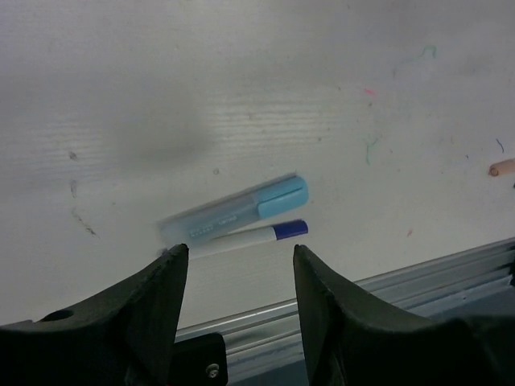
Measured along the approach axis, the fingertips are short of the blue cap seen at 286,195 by 8.0 cm.
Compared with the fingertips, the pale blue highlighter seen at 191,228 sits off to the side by 4.4 cm to the left.
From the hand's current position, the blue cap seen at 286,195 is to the right.
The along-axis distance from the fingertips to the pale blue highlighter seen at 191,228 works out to 5.7 cm.
